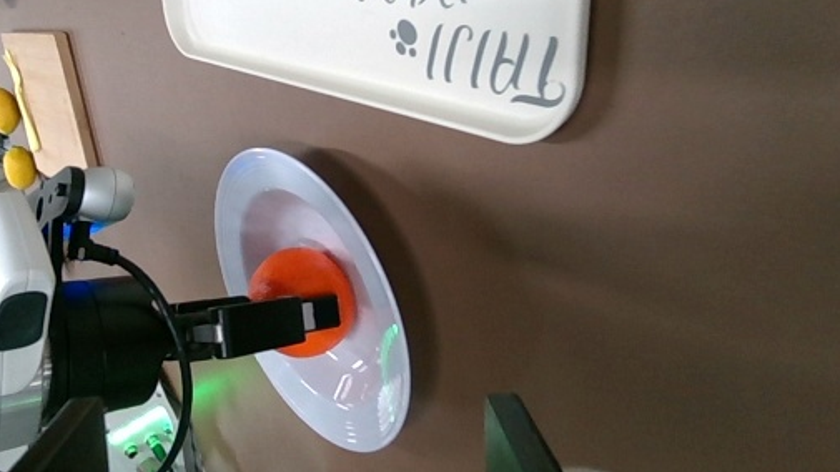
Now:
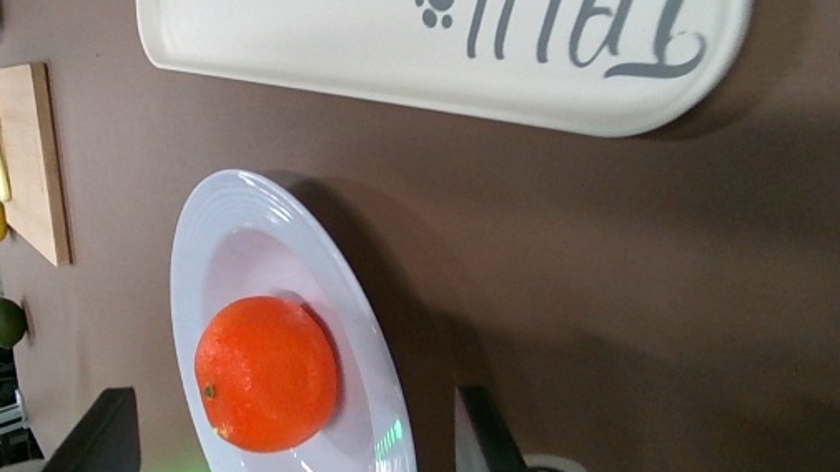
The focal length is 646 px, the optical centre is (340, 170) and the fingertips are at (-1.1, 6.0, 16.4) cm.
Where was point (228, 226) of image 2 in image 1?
[260, 189]
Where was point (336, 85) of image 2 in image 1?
[336, 89]
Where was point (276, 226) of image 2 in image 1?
[300, 191]
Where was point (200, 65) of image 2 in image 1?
[223, 59]
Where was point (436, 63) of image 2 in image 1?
[407, 80]
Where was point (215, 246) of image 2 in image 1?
[250, 204]
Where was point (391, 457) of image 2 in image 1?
[391, 343]
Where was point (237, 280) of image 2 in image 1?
[269, 227]
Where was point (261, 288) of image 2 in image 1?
[288, 231]
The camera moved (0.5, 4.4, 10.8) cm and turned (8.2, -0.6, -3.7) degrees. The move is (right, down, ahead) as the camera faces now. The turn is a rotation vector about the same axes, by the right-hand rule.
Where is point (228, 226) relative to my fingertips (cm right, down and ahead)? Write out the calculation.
Same point in image 1: (260, 189)
Lens distortion: small
With the camera's turn undone = (260, 189) rotated by (-8.2, 0.6, 3.7) degrees = (262, 277)
Shift in y = 277 - 226 = 51 px
Pixels from centre = 277 - 170 = 107 px
Depth = (focal length * move down - pixels from centre * move ahead) / shift = (646 * 4.4 - 107 * 10.8) / 51 = (2842.4 - 1155.6) / 51 = 1686.8 / 51 = 33.1 cm
Right of the camera = (x - centre x) * depth / focal length = (228 - 340) * 33.1 / 646 = -5.7 cm
Down from the camera = (y - centre y) * depth / focal length = (226 - 170) * 33.1 / 646 = 2.9 cm
Offset = (right, down, depth) - fingertips = (-5.7, 2.9, 33.1) - (-1.1, 6.0, 16.4) = (-4.6, -3.1, 16.7) cm
Would the fingertips close on that exact spot? no
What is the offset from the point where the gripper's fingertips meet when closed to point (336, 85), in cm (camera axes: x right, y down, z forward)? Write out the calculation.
Same point in image 1: (336, 89)
Lens distortion: small
With the camera's turn undone = (336, 89) rotated by (-8.2, 0.6, 3.7) degrees = (345, 182)
Shift in y = 182 - 85 = 97 px
Pixels from centre = 182 - 170 = 12 px
Depth = (focal length * move down - pixels from centre * move ahead) / shift = (646 * 4.4 - 12 * 10.8) / 97 = (2842.4 - 129.6) / 97 = 2712.8 / 97 = 28.0 cm
Right of the camera = (x - centre x) * depth / focal length = (336 - 340) * 28.0 / 646 = -0.2 cm
Down from the camera = (y - centre y) * depth / focal length = (85 - 170) * 28.0 / 646 = -3.7 cm
Offset = (right, down, depth) - fingertips = (-0.2, -3.7, 28.0) - (-1.1, 6.0, 16.4) = (0.9, -9.7, 11.6) cm
Would the fingertips close on that exact spot? no
